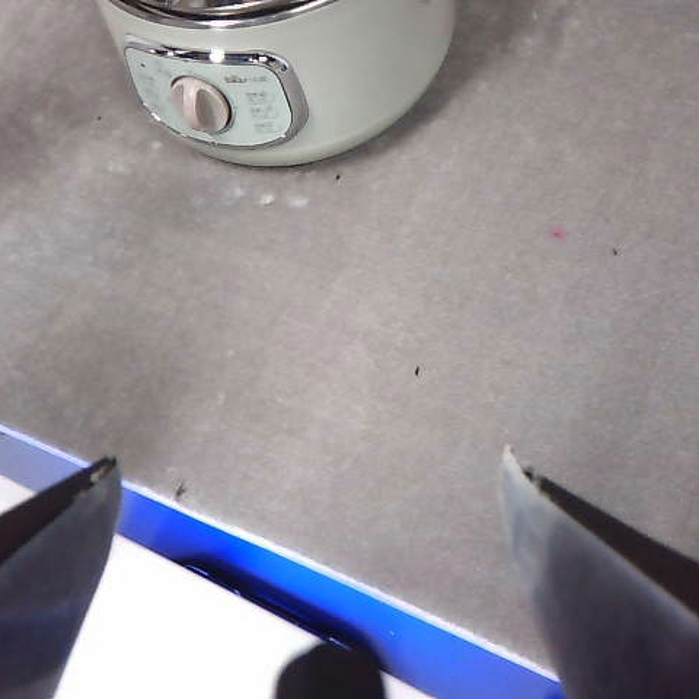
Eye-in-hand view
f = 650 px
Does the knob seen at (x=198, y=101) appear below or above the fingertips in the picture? above
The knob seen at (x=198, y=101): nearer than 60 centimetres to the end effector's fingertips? yes
